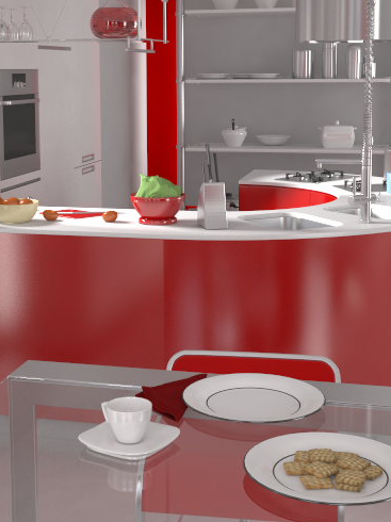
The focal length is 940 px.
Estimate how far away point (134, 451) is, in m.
1.283
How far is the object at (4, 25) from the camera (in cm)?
396.0
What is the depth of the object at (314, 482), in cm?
115.6
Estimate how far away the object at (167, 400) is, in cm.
147.5
